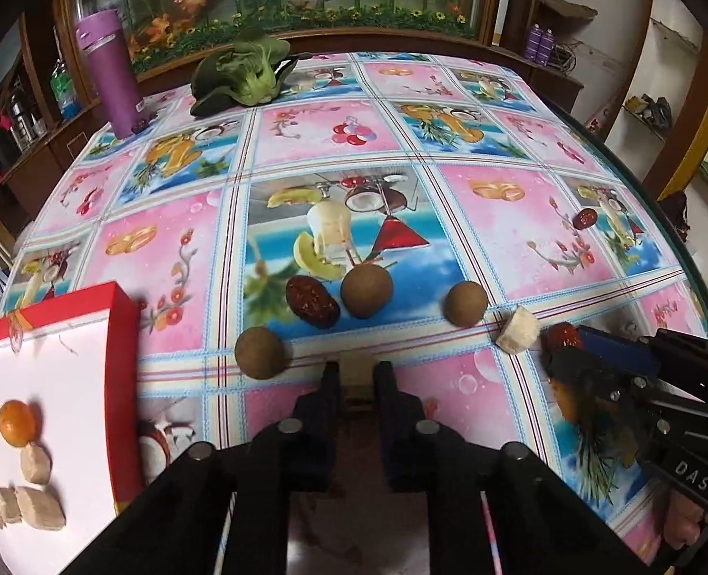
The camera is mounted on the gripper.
the spot at pixel (132, 316)-to-spot at pixel (172, 165) depth gap: 91 mm
more distant: the spot at pixel (431, 199) or the spot at pixel (527, 166): the spot at pixel (527, 166)
camera-to-spot at pixel (358, 185) distance: 193 mm
viewer distance to the spot at pixel (418, 433): 72 mm
